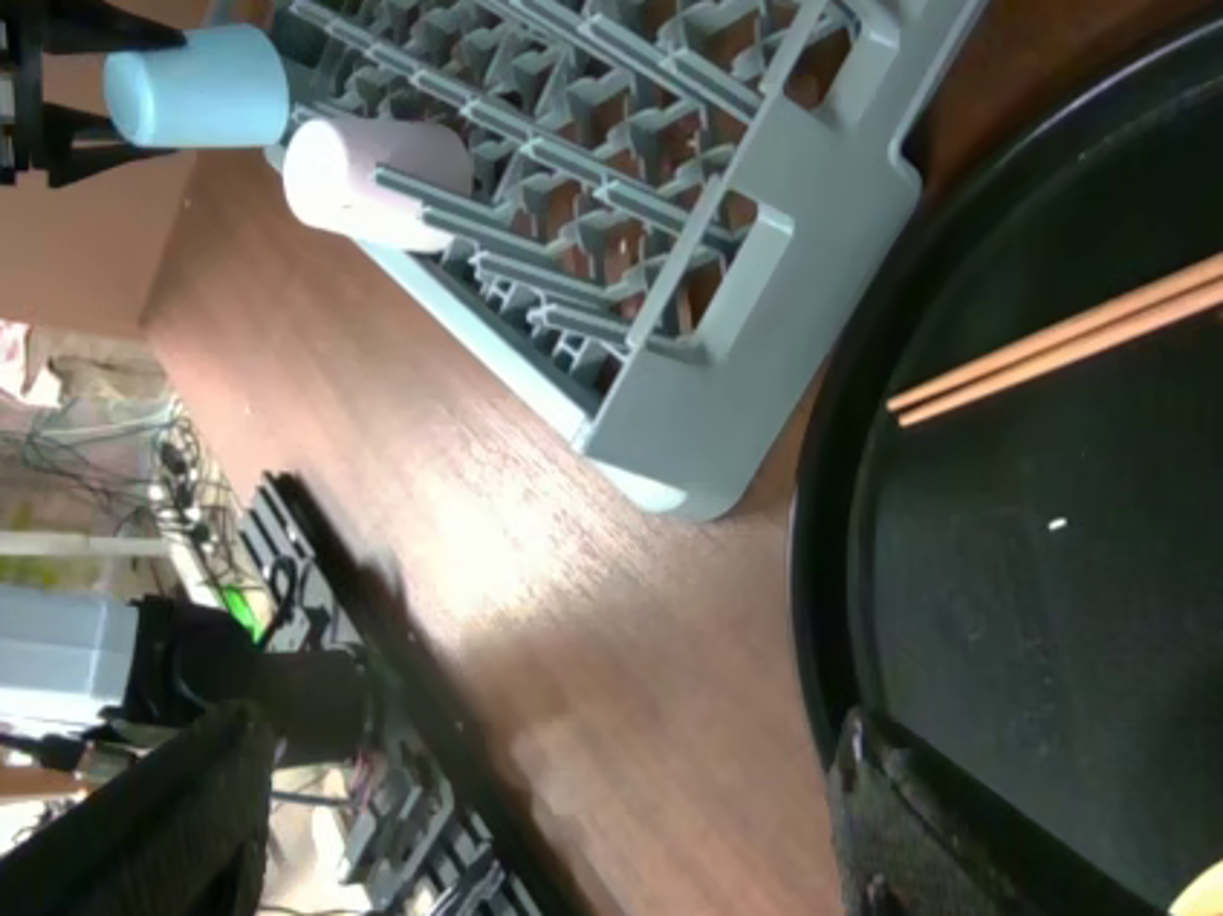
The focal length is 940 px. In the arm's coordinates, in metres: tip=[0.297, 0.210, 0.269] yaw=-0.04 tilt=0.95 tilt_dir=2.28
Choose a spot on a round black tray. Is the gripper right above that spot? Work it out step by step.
Round black tray: pixel (1062, 596)
Where the gripper would land: (1163, 660)
Error right in the image: about -0.027 m
Error up in the image: about 0.020 m
Image right, in the arm's axes = (cos(yaw), sin(yaw)) = (cos(-0.04), sin(-0.04)) = (0.999, -0.040)
Image up, in the arm's axes = (-sin(yaw), cos(yaw)) = (0.040, 0.999)
Move = error right * image right + error up * image up = -0.027 * (0.999, -0.040) + 0.020 * (0.040, 0.999) = (-0.026, 0.021) m
Target = tip + move = (0.297, 0.210) + (-0.026, 0.021) = (0.271, 0.231) m
Distance to move = sqrt((-0.026)^2 + 0.021^2) = 0.033 m
Lined up (within 0.02 m)? 0.033 >= 0.02, so no
